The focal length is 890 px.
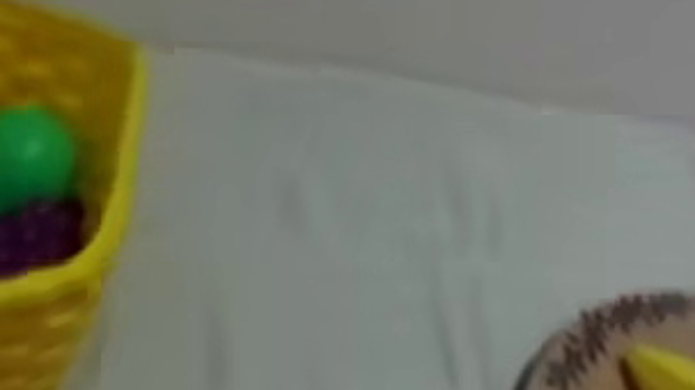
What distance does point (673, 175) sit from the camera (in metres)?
0.672

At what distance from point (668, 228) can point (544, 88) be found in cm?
16.1

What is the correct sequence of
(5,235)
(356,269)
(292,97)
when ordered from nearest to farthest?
(5,235) → (356,269) → (292,97)

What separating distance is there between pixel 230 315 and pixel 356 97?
0.246 metres

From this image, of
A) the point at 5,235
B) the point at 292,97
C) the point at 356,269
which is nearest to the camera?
the point at 5,235

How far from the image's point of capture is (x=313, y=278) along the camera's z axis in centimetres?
49.4

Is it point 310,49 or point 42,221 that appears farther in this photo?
point 310,49

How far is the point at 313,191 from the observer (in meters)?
0.555

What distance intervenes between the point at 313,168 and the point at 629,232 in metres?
0.223

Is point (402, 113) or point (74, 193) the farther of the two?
point (402, 113)

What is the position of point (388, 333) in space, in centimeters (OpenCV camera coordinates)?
(2.2, 7.4, 47.1)

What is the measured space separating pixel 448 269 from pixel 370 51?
0.224 metres

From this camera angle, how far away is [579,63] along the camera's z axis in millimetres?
698

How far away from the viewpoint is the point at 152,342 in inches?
17.01

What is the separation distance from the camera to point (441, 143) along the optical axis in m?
0.628

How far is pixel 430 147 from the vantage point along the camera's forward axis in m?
0.621

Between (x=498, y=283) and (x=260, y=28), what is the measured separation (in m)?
0.274

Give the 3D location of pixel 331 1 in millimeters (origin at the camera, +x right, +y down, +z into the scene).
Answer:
(-11, -145, 654)

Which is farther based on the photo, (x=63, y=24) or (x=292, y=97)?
(x=292, y=97)

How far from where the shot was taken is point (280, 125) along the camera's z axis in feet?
1.983

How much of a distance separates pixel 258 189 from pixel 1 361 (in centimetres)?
25.0

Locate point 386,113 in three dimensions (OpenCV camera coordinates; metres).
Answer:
(0.028, -0.059, 0.646)

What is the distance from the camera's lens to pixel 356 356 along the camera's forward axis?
0.454m
